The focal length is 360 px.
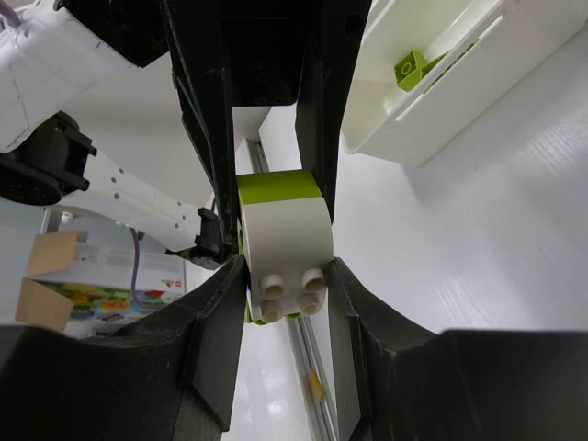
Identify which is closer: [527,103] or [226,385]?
[226,385]

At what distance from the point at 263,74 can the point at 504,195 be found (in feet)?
0.802

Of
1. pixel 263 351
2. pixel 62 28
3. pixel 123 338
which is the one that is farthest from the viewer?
pixel 263 351

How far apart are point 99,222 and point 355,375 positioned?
0.996 metres

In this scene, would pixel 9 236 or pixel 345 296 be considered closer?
pixel 345 296

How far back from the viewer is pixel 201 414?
3.13 inches

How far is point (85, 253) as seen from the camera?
2.761 ft

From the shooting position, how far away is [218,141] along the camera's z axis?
0.444 feet

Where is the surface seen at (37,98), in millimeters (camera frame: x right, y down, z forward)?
(-205, -92, 275)

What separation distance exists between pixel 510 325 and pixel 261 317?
9.32 inches

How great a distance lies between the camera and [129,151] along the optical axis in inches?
30.73

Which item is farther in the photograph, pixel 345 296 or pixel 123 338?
pixel 345 296

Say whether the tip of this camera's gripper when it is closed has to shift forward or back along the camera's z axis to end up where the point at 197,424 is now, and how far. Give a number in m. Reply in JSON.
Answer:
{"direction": "back", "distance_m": 0.071}

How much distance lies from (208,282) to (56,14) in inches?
8.58

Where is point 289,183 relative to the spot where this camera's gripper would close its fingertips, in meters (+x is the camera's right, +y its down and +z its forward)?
(0.001, -0.033, -0.003)

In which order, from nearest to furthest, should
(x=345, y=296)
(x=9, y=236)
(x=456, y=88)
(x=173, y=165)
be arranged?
1. (x=345, y=296)
2. (x=456, y=88)
3. (x=173, y=165)
4. (x=9, y=236)

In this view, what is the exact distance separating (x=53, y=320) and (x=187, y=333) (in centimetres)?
89.6

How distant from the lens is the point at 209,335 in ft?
0.274

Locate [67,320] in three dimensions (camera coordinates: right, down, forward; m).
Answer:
(-0.532, 0.232, 0.808)

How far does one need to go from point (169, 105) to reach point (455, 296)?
2.120 ft

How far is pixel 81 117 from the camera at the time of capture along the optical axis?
2.291ft

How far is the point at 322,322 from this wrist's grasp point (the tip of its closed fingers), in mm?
349

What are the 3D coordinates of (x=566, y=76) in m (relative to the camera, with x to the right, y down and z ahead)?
(0.216, -0.115, 0.291)

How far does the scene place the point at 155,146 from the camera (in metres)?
0.790

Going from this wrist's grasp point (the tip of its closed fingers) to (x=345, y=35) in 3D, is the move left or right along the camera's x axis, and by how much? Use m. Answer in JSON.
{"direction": "right", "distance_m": 0.022}

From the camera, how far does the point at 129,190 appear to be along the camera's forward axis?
450 millimetres

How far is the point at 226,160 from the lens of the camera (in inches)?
5.42
